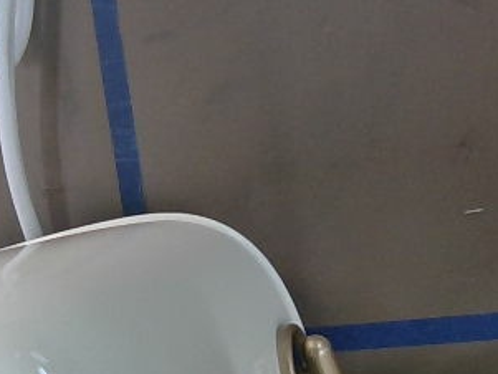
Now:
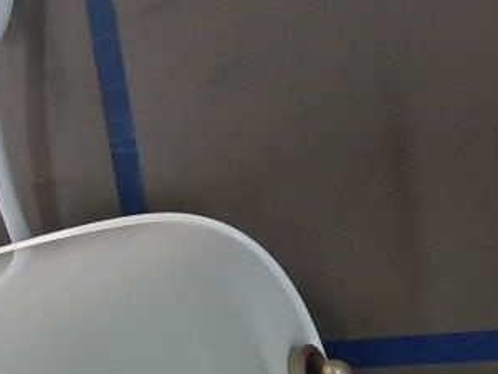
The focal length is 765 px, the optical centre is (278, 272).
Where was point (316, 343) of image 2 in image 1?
[299, 323]
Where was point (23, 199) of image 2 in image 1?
[36, 202]
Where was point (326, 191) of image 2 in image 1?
[306, 195]
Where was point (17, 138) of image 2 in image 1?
[31, 149]
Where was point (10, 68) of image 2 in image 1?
[27, 88]
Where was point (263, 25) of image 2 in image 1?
[252, 52]
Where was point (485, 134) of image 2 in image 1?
[442, 147]
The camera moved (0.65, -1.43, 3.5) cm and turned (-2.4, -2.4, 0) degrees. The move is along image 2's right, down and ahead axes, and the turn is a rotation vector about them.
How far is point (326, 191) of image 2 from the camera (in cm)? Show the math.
In image 1: (306, 195)
Lens distortion: small
With the camera's turn undone = (306, 195) rotated by (2.4, 2.4, 0) degrees = (338, 162)
Disparity in y = 162 - 191 = -29 px
Pixels from centre = 162 - 272 = -110 px
Depth = (focal length * move down - pixels from centre * move ahead) / disparity = (765 * (-1.43) - (-110) * 3.5) / (-29) = (-1093.95 - (-385)) / (-29) = -708.95 / (-29) = 24.4 cm
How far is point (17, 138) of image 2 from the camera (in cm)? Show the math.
In image 1: (31, 149)
Lens distortion: small
With the camera's turn undone = (31, 149) rotated by (2.4, 2.4, 0) degrees = (64, 118)
Disparity in x = 64 - 17 = 47 px
Pixels from centre = 64 - 278 = -214 px
Depth = (focal length * move right - pixels from centre * move ahead) / disparity = (765 * 0.65 - (-214) * 3.5) / 47 = (497.25 - (-749)) / 47 = 1246.25 / 47 = 26.5 cm
